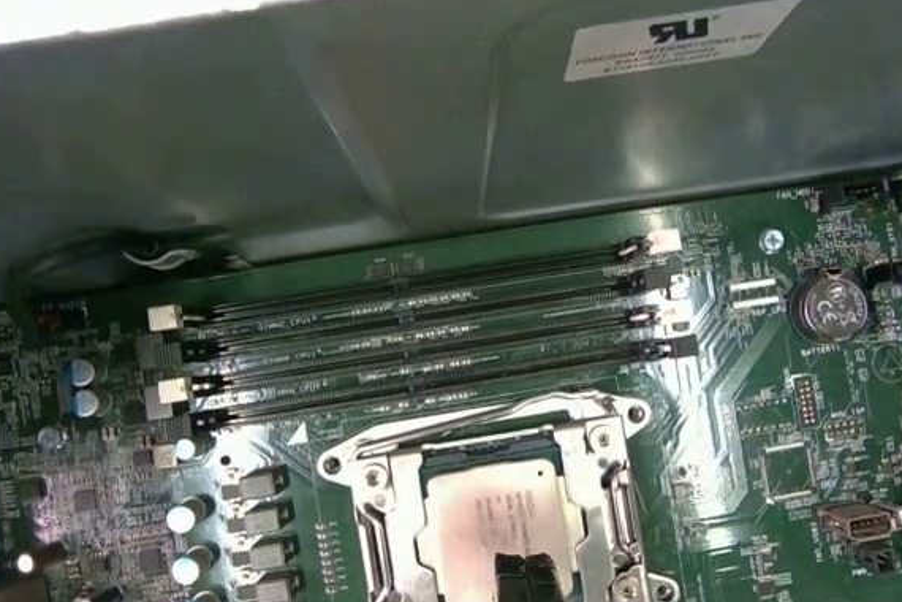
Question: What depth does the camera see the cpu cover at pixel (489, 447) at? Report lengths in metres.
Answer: 0.187 metres

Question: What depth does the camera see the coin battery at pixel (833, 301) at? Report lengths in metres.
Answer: 0.192 metres

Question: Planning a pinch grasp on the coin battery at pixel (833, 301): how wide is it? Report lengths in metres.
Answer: 0.024 metres

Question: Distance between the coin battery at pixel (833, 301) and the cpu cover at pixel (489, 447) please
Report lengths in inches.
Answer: 4.5 inches

